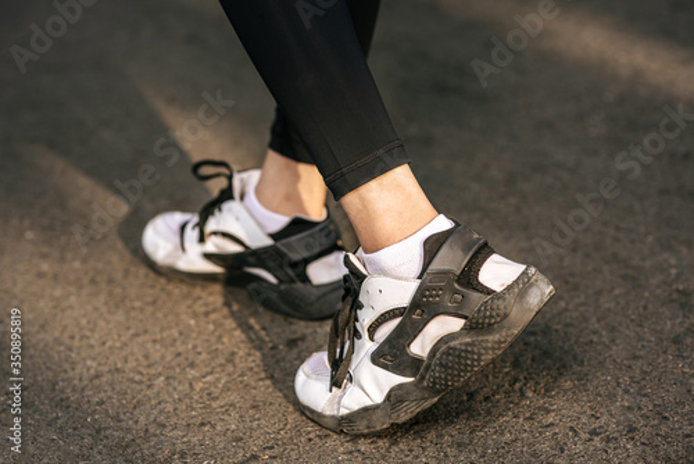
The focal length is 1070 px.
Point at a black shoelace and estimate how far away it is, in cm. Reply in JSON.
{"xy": [344, 328], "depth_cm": 101.0}
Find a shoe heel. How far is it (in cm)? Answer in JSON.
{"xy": [485, 341], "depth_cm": 93.3}
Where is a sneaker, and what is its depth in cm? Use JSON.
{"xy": [417, 334], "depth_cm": 95.6}
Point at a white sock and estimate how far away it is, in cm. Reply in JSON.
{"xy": [404, 252], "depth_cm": 95.1}
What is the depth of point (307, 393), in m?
1.03
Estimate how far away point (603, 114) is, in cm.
161.8
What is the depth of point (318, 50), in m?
0.91
